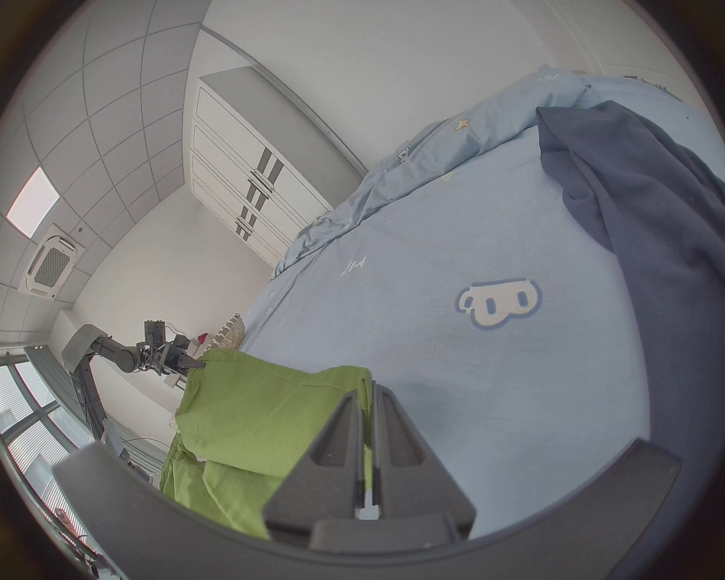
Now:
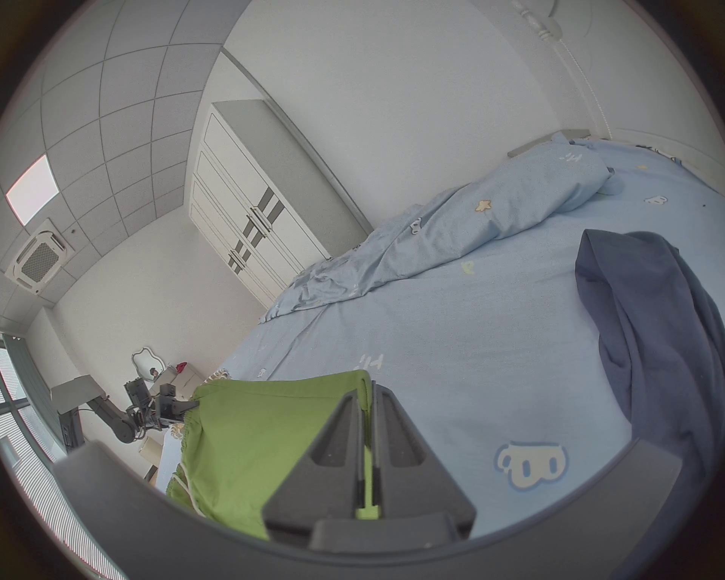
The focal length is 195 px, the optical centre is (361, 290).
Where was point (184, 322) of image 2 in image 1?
[200, 295]
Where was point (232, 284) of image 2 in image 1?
[241, 251]
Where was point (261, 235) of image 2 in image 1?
[264, 197]
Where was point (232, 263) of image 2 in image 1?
[240, 230]
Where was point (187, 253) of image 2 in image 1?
[195, 229]
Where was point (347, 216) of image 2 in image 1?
[348, 169]
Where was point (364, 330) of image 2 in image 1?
[354, 247]
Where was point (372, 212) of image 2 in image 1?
[373, 163]
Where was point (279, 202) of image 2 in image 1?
[277, 160]
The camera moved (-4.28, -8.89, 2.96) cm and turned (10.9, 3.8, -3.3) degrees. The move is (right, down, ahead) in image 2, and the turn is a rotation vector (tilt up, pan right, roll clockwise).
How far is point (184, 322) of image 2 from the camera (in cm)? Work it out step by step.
Same point in image 1: (200, 295)
Lens distortion: too large to triangulate
Depth by eye: about 237.0 cm
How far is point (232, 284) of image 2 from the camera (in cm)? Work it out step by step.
Same point in image 1: (241, 251)
Lens distortion: too large to triangulate
Depth by eye: about 278.5 cm
